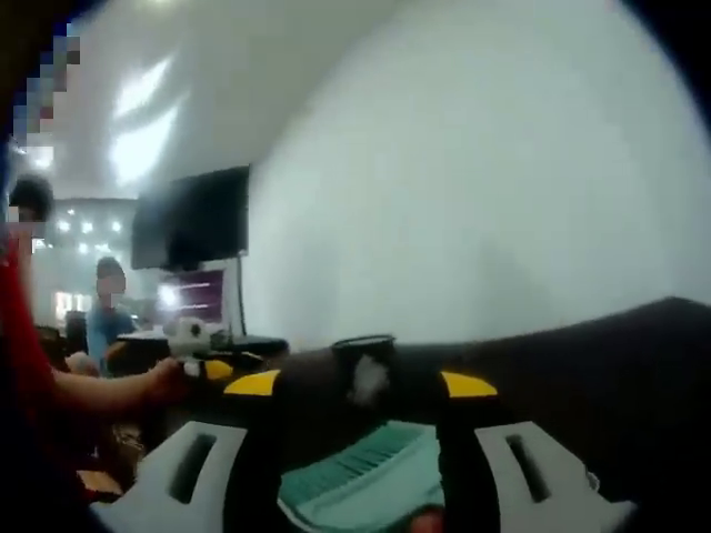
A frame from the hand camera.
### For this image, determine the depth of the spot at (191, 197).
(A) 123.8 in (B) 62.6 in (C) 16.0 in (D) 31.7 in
(D)

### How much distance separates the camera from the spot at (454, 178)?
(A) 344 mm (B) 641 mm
(B)

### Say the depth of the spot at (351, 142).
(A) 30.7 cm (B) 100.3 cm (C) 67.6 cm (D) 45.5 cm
(B)

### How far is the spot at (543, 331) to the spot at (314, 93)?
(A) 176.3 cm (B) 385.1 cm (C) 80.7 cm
(A)

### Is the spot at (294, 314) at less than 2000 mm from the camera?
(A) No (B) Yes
(B)

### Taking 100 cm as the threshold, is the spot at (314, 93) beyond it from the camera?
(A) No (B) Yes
(B)

